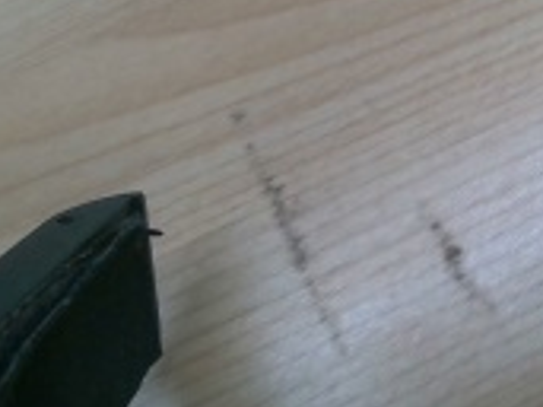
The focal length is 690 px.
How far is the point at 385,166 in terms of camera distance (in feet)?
0.36

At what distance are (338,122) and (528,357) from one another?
48 millimetres

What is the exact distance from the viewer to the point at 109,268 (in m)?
0.08

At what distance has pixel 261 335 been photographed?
10.7 centimetres

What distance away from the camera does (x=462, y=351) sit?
0.324 feet

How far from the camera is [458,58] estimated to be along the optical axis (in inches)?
4.40

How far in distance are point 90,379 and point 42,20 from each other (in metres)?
0.08

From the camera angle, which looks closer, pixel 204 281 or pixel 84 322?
pixel 84 322

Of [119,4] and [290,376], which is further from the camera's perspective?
[119,4]

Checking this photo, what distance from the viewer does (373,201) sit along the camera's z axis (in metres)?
0.11

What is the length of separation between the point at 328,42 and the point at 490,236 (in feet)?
0.14

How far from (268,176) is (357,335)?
30mm

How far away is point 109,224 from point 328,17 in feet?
0.19

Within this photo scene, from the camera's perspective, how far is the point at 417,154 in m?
0.11

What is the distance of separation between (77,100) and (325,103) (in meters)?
0.04

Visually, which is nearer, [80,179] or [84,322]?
[84,322]

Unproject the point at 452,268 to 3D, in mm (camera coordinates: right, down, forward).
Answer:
(28, 10, 103)

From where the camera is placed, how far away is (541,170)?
4.06 inches

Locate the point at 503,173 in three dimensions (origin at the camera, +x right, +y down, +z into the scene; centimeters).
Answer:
(3.7, -0.5, 10.5)

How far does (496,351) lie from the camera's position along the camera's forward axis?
9.7 cm

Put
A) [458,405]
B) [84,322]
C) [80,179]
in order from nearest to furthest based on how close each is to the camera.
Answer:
[84,322], [458,405], [80,179]

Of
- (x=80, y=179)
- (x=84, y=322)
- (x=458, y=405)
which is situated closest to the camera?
(x=84, y=322)

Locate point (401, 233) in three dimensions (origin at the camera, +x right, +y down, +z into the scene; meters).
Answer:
(0.020, 0.005, 0.106)
